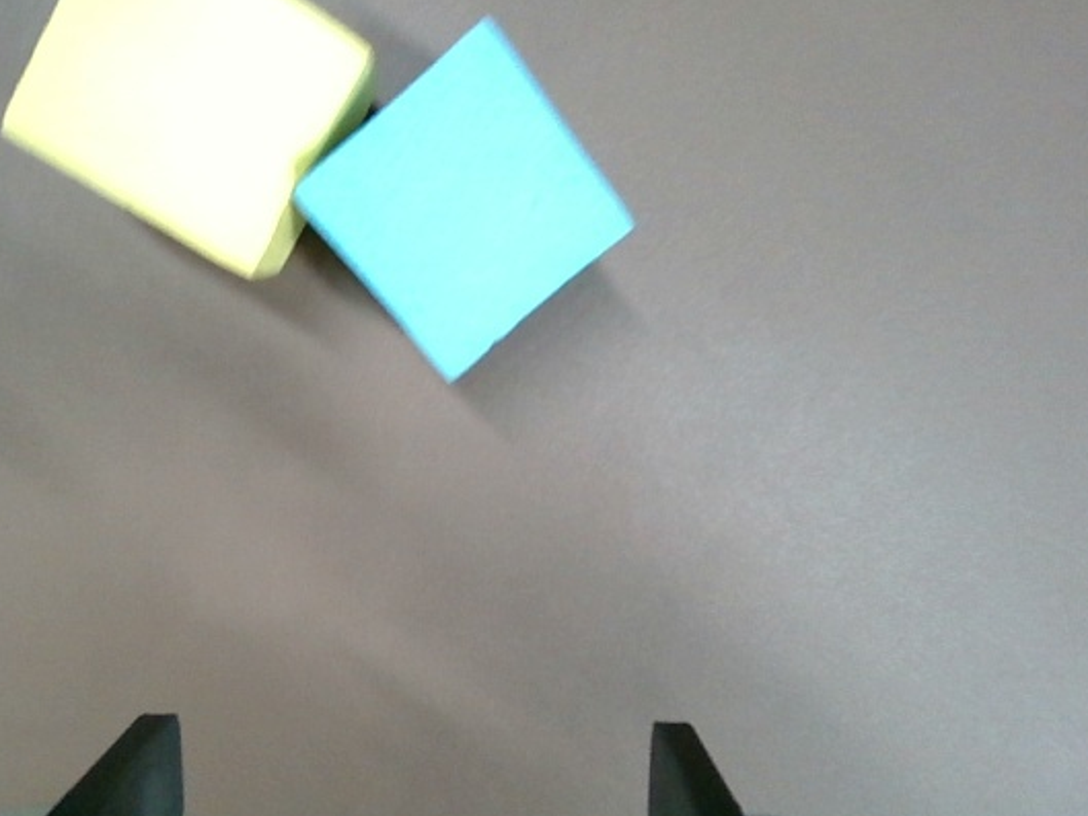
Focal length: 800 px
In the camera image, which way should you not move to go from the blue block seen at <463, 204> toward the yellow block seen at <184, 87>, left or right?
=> right
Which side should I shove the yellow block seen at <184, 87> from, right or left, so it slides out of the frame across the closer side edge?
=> right
